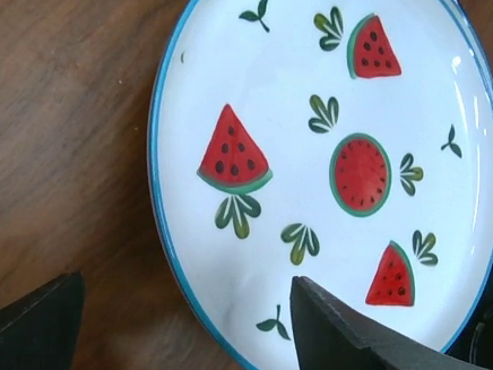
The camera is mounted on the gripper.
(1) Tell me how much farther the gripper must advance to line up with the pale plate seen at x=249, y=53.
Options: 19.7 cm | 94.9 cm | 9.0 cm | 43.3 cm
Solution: 9.0 cm
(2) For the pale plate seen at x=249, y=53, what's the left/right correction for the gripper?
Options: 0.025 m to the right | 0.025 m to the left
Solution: 0.025 m to the right
